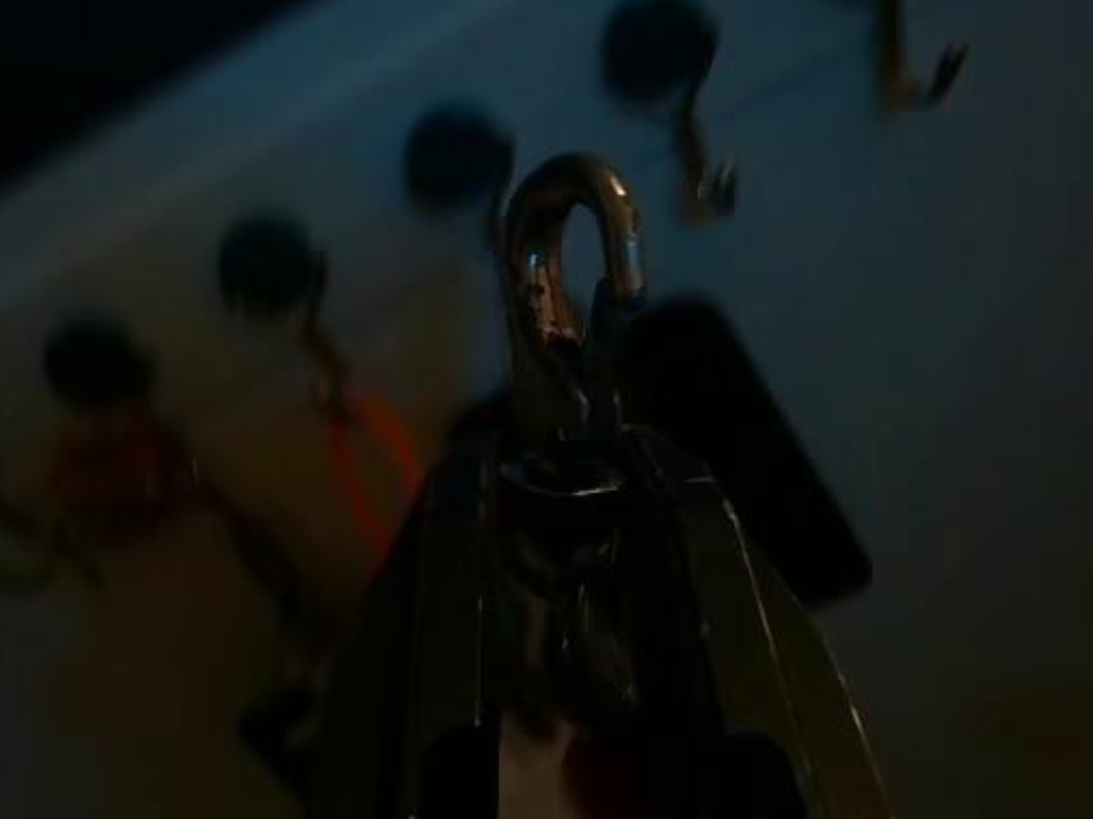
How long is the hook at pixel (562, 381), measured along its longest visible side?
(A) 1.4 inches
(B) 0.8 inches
A
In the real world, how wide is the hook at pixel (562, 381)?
0.6 inches
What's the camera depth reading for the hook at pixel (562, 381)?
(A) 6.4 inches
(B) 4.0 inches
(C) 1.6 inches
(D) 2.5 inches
B
